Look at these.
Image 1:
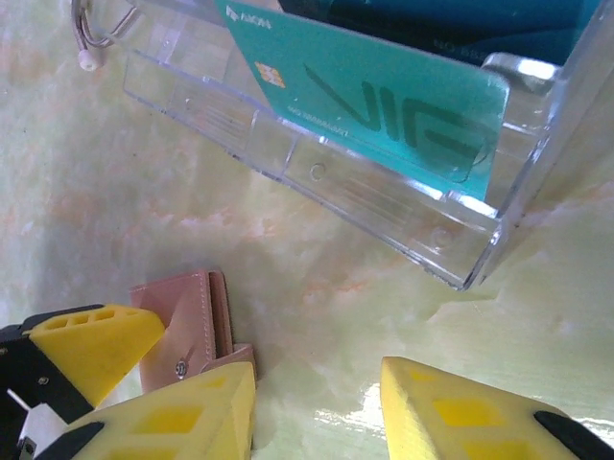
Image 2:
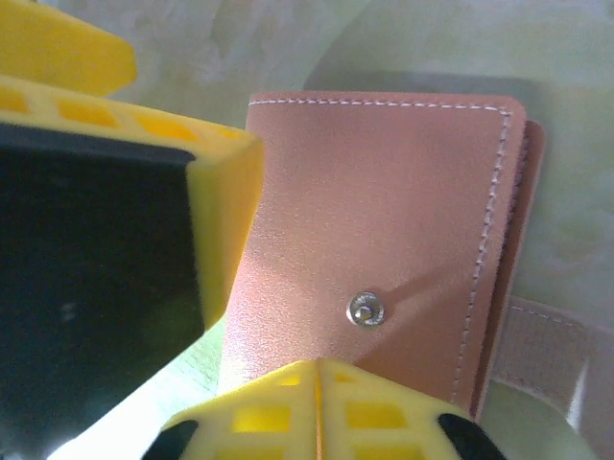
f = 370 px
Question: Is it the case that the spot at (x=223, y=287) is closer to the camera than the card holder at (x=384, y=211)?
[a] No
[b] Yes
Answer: b

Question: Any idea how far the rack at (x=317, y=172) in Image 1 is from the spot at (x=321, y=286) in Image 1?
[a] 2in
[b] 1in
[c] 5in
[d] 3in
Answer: a

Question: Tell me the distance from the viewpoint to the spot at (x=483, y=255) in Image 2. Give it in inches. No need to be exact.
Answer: 3in.

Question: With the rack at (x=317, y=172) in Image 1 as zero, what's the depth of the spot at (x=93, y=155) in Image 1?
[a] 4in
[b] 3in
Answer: a

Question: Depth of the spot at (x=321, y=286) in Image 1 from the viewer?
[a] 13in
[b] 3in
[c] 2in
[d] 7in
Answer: d

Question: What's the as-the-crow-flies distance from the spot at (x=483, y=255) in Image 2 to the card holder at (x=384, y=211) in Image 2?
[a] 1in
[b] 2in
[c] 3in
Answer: a

